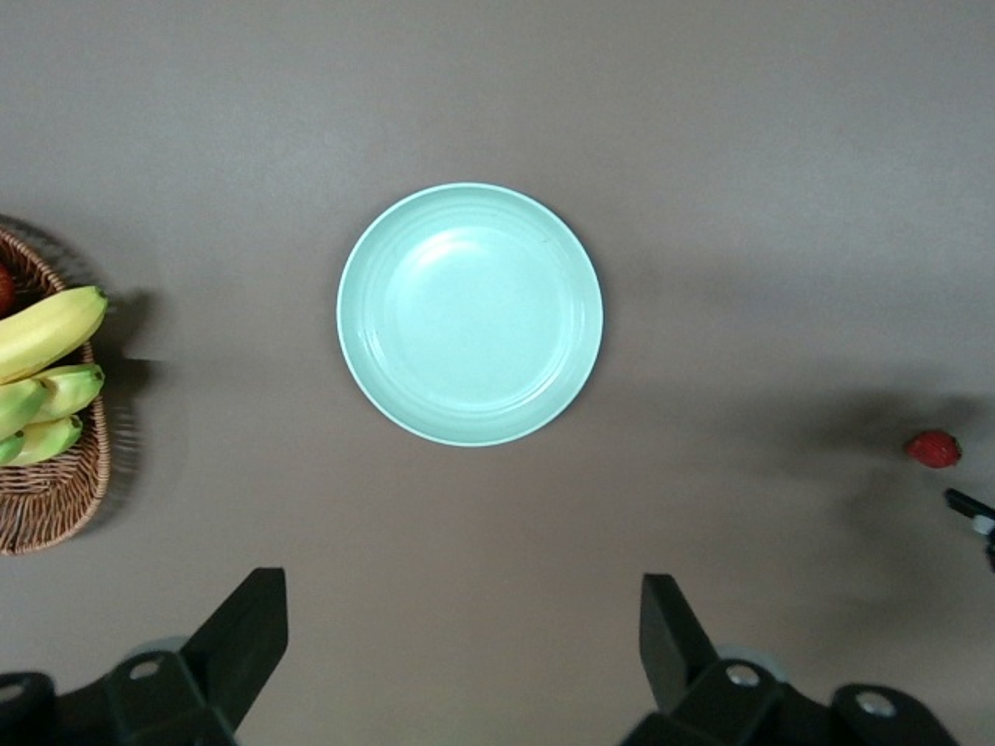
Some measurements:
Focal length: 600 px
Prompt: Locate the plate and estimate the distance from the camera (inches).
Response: (470,316), 18.6 inches

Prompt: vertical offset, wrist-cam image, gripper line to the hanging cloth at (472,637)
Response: no hanging cloth visible

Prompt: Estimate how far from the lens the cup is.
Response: cup not visible

